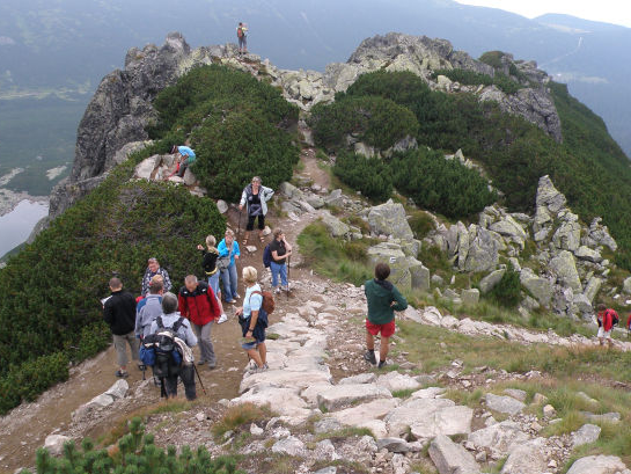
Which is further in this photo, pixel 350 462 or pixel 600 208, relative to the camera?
pixel 600 208

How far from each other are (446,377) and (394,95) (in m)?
28.9

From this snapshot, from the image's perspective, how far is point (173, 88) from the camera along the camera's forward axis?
30620mm

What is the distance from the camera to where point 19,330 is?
12.5 meters

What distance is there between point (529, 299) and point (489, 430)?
47.0ft

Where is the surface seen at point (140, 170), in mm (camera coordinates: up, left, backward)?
(2630, 6803, -19605)

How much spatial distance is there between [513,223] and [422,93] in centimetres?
1468

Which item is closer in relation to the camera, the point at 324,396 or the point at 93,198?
the point at 324,396

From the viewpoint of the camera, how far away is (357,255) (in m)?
17.4

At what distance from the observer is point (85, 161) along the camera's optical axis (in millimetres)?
34942

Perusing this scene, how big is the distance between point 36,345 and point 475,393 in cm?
1009

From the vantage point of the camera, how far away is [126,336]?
1025cm

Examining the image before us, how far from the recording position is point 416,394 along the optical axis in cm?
798

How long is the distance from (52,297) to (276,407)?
788 centimetres

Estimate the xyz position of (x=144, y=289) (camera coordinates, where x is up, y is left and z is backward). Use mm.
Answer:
(-1052, 3461, -10229)

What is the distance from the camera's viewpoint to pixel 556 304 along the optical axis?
20063 millimetres

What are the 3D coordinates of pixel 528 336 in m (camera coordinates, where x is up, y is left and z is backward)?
(-3.23, -6.94, -15.02)

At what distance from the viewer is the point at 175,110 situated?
29.7 m

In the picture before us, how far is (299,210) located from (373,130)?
11.0m

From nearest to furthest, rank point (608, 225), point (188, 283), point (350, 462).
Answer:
point (350, 462)
point (188, 283)
point (608, 225)

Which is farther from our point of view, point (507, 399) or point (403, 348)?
point (403, 348)

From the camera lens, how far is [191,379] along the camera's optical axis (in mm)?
8372

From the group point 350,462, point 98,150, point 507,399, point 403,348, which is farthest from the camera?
point 98,150
